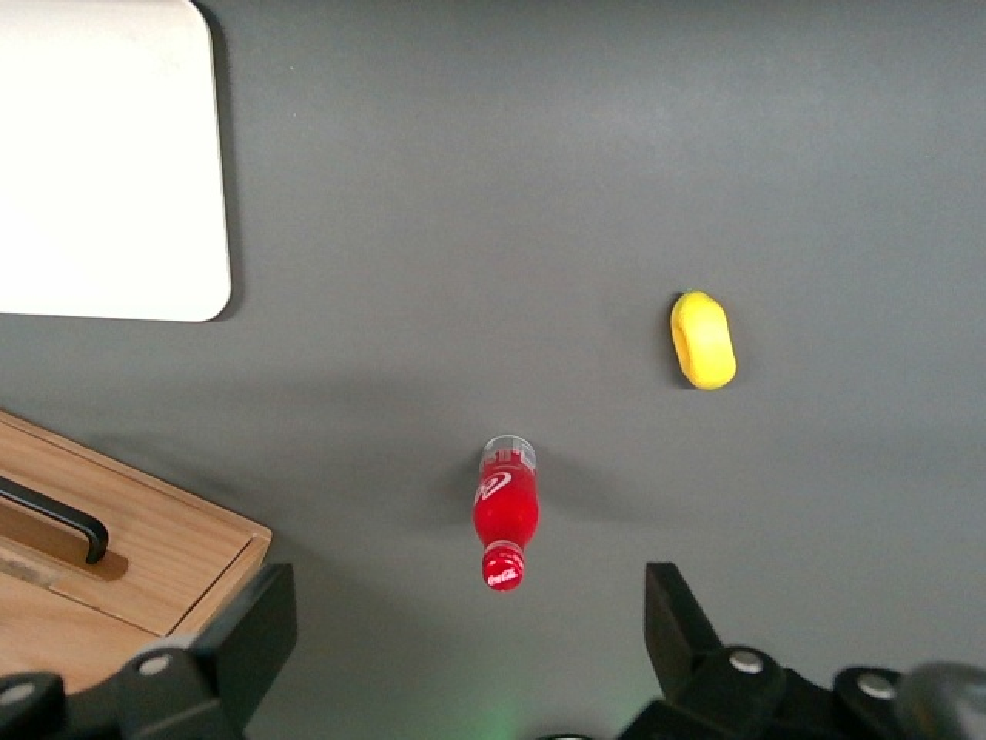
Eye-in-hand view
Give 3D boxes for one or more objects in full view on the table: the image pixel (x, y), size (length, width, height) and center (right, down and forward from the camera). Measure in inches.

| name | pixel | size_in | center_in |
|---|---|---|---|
| red bottle | [506, 511] | [1.9, 1.7, 7.1] | [0.5, 4.1, 19.0] |
| yellow computer mouse | [698, 324] | [3.1, 1.7, 2.0] | [6.9, -1.1, 20.1] |

